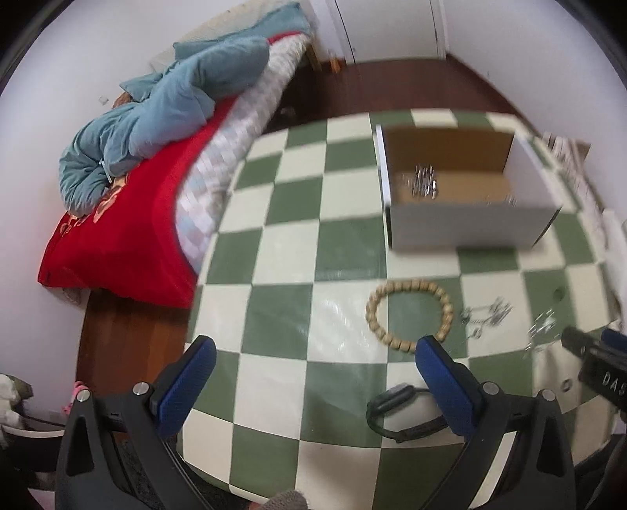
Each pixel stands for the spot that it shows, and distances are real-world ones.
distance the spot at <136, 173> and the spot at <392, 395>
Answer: 72.5 cm.
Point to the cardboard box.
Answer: <470, 226>
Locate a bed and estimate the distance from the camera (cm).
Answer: <129, 220>, 37.6 cm
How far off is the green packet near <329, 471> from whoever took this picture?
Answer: Not in the image.
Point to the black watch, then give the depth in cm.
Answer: <403, 412>, 17.1 cm
